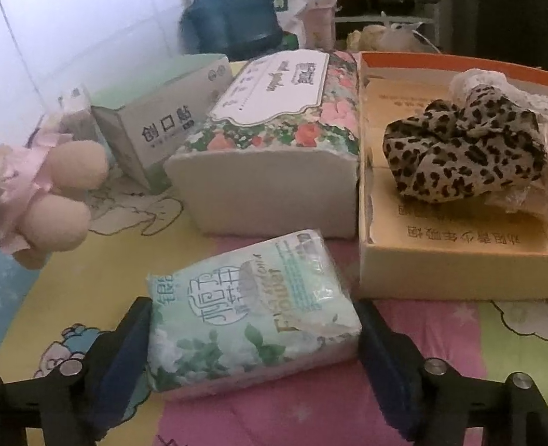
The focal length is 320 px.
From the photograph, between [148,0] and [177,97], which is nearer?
[177,97]

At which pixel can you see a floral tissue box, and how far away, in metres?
(279, 137), 0.125 metres

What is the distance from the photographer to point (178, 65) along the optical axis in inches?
8.01

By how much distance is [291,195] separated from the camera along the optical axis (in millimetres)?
138

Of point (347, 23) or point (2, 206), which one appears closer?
point (2, 206)

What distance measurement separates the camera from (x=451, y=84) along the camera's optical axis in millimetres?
205

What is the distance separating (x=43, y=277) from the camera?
174 millimetres

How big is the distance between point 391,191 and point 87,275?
0.599 ft

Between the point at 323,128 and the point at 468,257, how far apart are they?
75 mm

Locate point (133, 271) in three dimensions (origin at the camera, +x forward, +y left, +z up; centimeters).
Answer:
(16.5, 7.8, -2.7)

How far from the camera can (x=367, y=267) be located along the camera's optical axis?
0.11m

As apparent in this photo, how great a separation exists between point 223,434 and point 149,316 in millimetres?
53

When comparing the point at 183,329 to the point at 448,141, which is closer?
the point at 183,329

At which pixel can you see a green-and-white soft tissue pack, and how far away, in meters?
(248, 309), 0.105 meters

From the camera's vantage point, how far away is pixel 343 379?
109 mm

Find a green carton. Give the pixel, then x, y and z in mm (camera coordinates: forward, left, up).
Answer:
[160,111], at (183, 71, 69)

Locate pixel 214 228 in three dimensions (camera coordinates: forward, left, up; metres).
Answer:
(0.168, 0.031, -0.003)

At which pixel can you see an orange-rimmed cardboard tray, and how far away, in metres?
[471, 272], 0.103 metres

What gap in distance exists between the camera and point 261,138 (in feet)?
0.41

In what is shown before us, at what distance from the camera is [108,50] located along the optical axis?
52.6 cm

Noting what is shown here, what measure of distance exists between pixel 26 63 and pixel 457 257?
0.58m

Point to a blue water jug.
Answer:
(232, 17)
